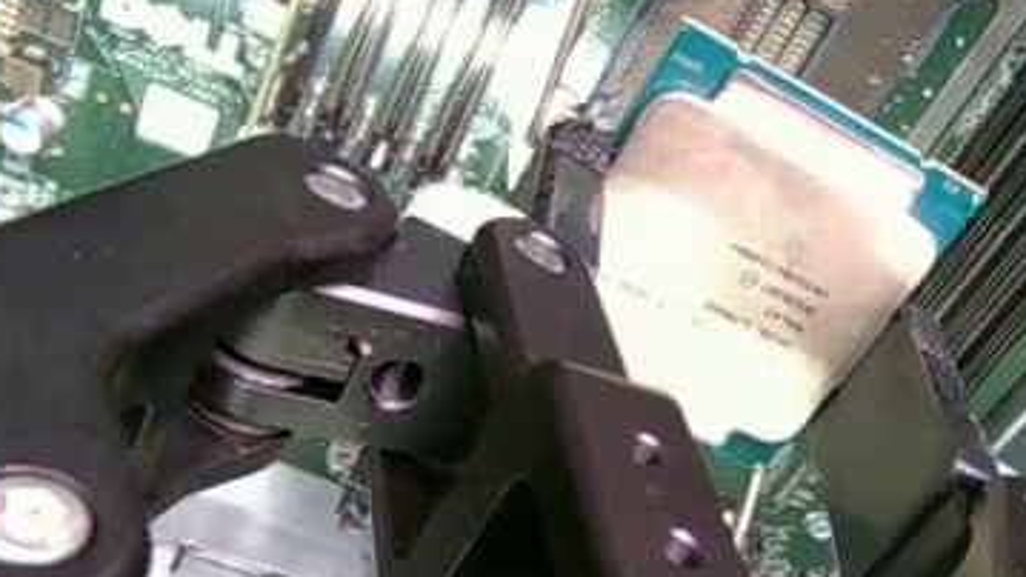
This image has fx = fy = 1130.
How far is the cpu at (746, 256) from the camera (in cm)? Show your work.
True span ~ 4.2 cm
Endpoints: (609, 173), (876, 334)
Span in the image = sqrt((876 - 609)**2 + (334 - 173)**2) = 312 px
Depth = focal length * true span / span in the image = 1130 * 4.2 / 312 = 15.2 cm
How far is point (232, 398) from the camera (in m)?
0.10
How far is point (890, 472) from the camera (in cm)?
13.9
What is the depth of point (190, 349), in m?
0.09
